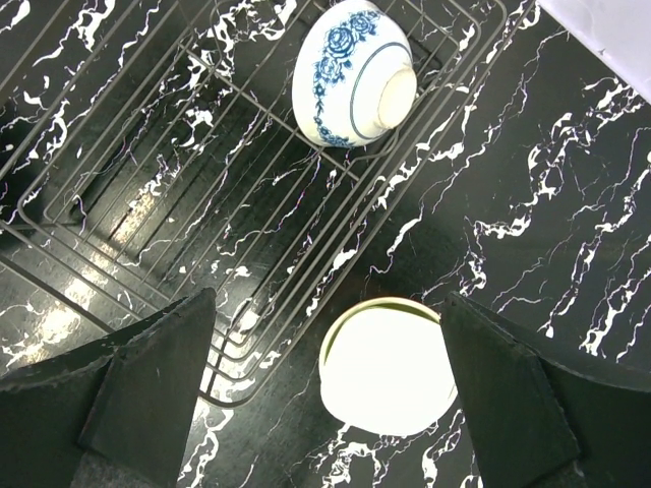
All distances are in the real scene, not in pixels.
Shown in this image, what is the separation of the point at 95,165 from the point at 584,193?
503 mm

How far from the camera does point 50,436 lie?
0.207 ft

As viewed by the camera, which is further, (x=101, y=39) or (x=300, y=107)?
(x=101, y=39)

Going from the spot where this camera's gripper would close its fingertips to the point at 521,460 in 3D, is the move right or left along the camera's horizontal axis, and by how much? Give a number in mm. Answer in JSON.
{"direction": "right", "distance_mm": 44}

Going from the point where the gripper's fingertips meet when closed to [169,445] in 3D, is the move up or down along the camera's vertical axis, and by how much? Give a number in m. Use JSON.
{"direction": "down", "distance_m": 0.035}

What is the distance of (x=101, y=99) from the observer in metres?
0.366

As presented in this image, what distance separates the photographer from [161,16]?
0.373m

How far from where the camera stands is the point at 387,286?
407 millimetres

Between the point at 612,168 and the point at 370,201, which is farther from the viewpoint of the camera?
the point at 612,168

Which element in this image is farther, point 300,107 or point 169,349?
point 300,107

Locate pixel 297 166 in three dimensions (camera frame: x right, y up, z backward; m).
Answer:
(-0.032, 0.081, -0.393)

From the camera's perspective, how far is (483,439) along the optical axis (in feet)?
0.355

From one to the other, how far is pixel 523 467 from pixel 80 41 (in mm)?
457

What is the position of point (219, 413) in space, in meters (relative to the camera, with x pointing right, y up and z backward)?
(-0.108, -0.161, -0.387)

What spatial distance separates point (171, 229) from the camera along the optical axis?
0.378 metres

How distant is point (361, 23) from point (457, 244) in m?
0.232

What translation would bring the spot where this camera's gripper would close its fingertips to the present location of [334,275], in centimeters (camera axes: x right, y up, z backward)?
(0.6, -0.7, -25.0)

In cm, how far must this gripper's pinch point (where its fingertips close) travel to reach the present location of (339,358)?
17.2

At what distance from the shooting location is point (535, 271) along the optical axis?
0.428m

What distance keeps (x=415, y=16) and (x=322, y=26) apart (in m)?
0.169

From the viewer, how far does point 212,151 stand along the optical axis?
0.382 metres

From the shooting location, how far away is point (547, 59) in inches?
16.73

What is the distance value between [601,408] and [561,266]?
0.427 m

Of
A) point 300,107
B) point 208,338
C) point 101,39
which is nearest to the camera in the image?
point 208,338

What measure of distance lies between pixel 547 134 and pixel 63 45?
1.604ft

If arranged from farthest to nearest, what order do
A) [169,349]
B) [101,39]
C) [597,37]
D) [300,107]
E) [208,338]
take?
[597,37] → [101,39] → [300,107] → [208,338] → [169,349]

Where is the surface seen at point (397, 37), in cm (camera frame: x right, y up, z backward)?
(5.1, 16.0, -29.9)
